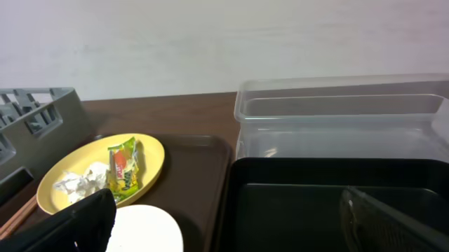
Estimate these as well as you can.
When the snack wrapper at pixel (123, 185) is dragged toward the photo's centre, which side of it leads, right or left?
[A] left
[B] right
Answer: B
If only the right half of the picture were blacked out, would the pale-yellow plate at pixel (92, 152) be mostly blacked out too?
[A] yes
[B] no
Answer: B
